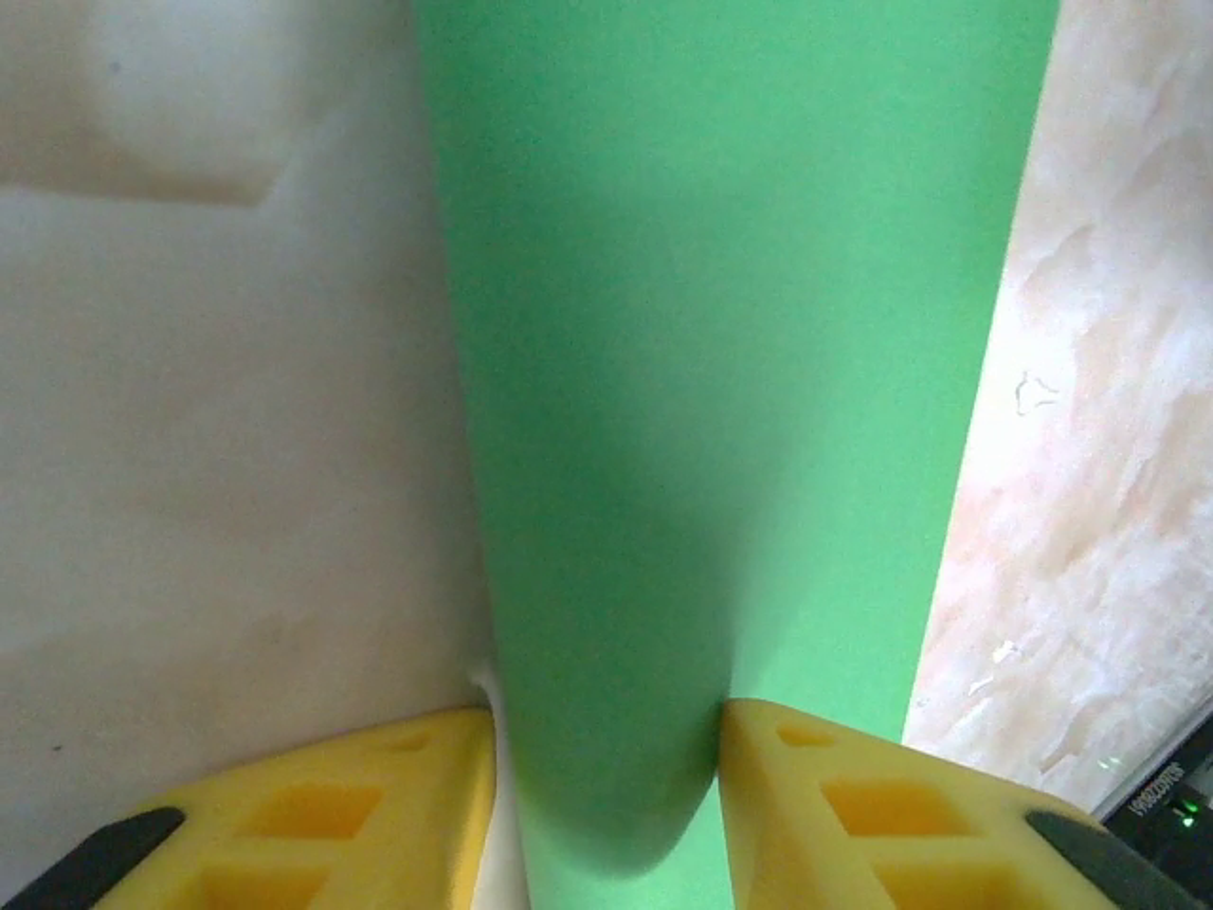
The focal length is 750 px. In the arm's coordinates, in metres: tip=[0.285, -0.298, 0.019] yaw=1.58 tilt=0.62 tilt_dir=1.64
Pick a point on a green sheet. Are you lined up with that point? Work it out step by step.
Green sheet: pixel (726, 213)
Going straight down, the gripper lands at: (600, 733)
Gap right in the picture ~ 0.016 m
Gap up in the picture ~ 0.062 m
Picture right, in the arm's axes = (cos(yaw), sin(yaw)) = (cos(1.58), sin(1.58)) = (-0.009, 1.000)
Picture up, in the arm's axes = (-sin(yaw), cos(yaw)) = (-1.000, -0.009)
Move = gap right * picture right + gap up * picture up = 0.016 * (-0.009, 1.000) + 0.062 * (-1.000, -0.009) = (-0.062, 0.015) m
Target = tip + move = (0.285, -0.298) + (-0.062, 0.015) = (0.223, -0.283) m
Length of the move = sqrt((-0.062)**2 + 0.015**2) = 0.064 m
Lined up (within 0.02 m)? 0.064 >= 0.02, so no
